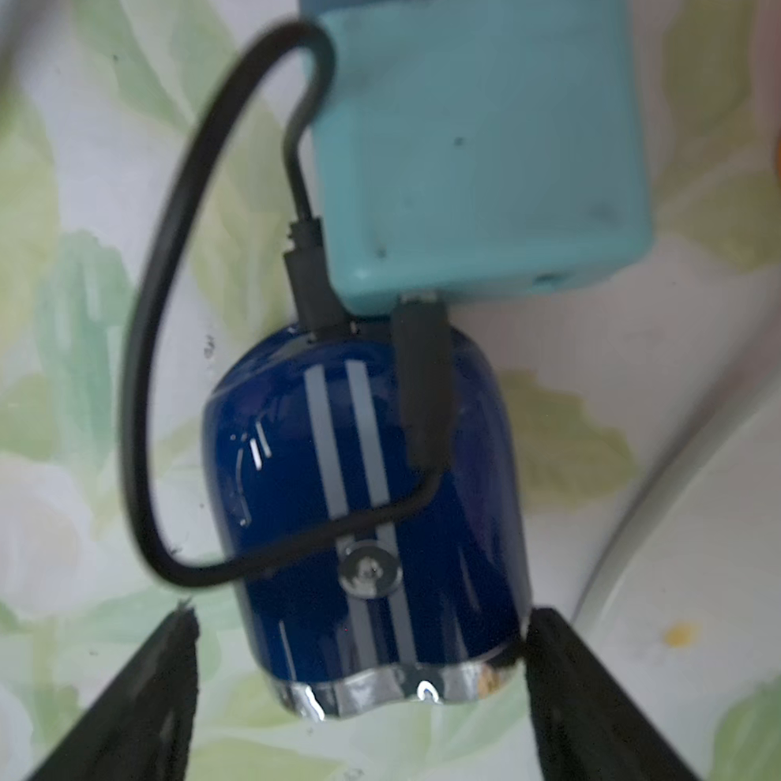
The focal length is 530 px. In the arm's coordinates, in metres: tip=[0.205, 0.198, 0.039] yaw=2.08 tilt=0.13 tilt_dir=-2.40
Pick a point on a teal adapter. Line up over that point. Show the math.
Teal adapter: at (477, 134)
Going straight down, the gripper lands at: (364, 631)
Offset right in the image ≈ 0.014 m
Offset up in the image ≈ 0.079 m
Image right, in the arm's axes = (cos(yaw), sin(yaw)) = (cos(2.08), sin(2.08)) = (-0.487, 0.873)
Image up, in the arm's axes = (-sin(yaw), cos(yaw)) = (-0.873, -0.487)
Move = offset right × image right + offset up × image up = 0.014 × (-0.487, 0.873) + 0.079 × (-0.873, -0.487) = (-0.076, -0.026) m
New position = tip + move = (0.205, 0.198) + (-0.076, -0.026) = (0.129, 0.172) m
Distance to move = √((-0.076)² + (-0.026)²) = 0.080 m
Already lined up (within 0.02 m)? 0.080 ≥ 0.02, so no
